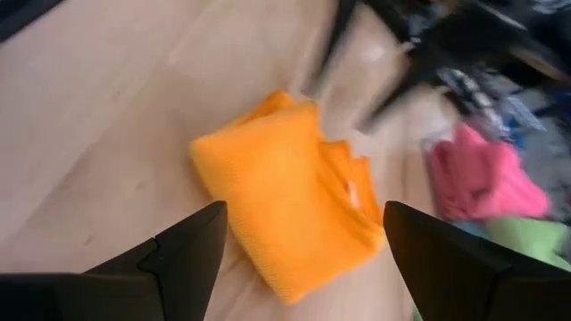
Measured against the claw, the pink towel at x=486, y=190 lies right.
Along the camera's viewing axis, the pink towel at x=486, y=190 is thirty-one centimetres out.
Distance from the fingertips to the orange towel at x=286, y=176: seven centimetres.
